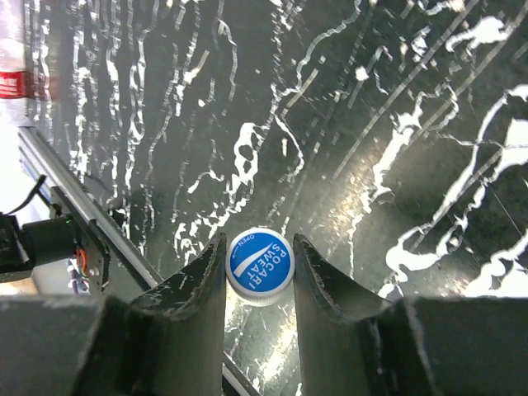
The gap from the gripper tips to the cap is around 2cm.
